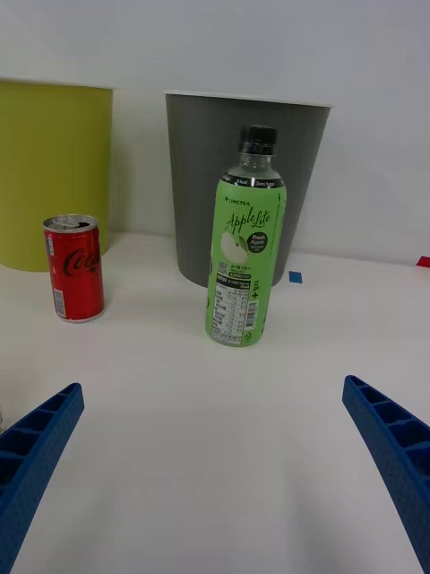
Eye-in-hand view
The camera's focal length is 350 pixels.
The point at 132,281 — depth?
Approx. 0.471 metres

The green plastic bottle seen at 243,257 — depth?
Approx. 0.314 metres

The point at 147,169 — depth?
Approx. 0.579 metres

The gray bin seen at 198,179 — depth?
Approx. 0.402 metres

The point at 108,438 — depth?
Approx. 0.256 metres

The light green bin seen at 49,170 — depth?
Approx. 0.416 metres

